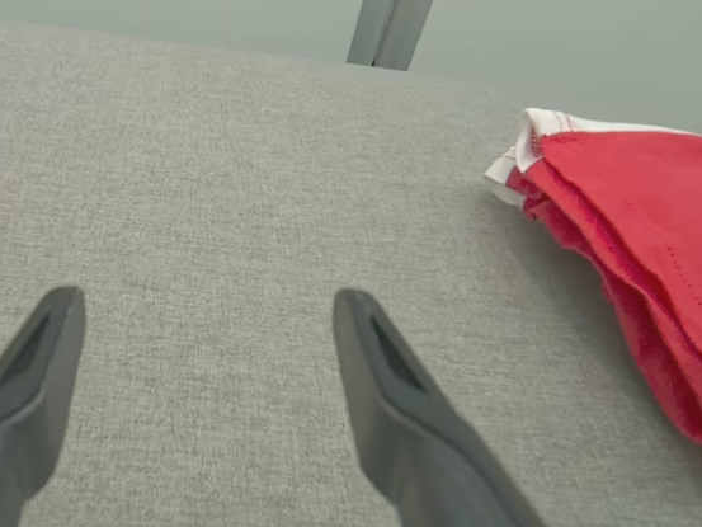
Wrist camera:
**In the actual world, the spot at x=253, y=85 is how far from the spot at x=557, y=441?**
24.2 cm

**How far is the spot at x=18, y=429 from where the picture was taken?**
6.9 cm

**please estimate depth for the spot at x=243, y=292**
21.8 cm

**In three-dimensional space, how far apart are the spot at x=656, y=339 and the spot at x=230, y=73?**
25.5 cm

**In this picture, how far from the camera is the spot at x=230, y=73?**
36.4 cm

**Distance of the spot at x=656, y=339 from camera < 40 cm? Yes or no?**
yes

